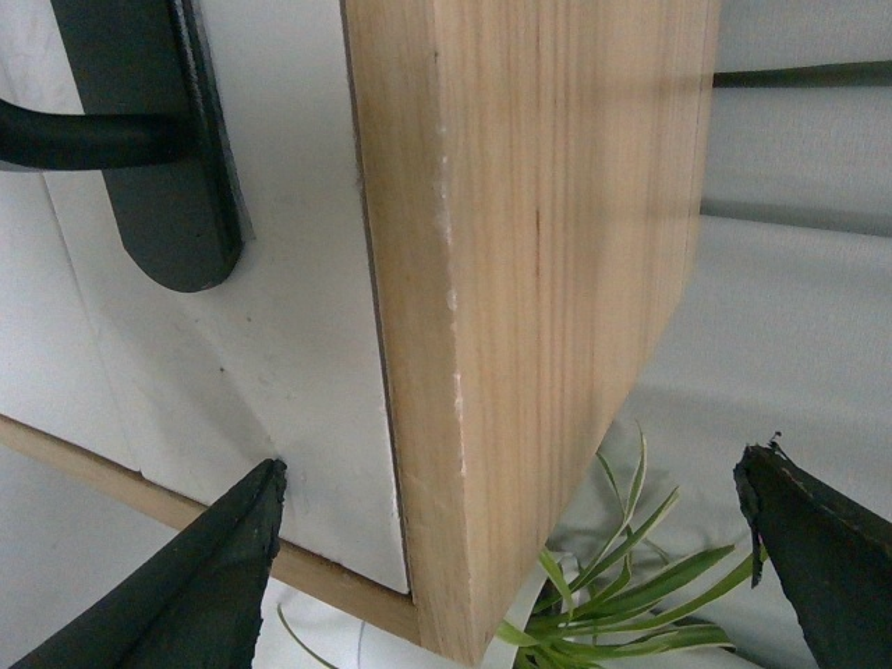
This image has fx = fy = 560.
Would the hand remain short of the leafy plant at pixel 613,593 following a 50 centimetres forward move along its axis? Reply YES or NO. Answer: NO
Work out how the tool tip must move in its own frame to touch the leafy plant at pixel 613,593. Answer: It's 12.6 centimetres to the right, 32.7 centimetres down and 20.6 centimetres forward.
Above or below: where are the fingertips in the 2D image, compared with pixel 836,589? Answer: The fingertips appear above pixel 836,589 in the 2D image.
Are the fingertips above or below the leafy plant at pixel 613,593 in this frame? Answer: The fingertips appear above the leafy plant at pixel 613,593 in the frame.
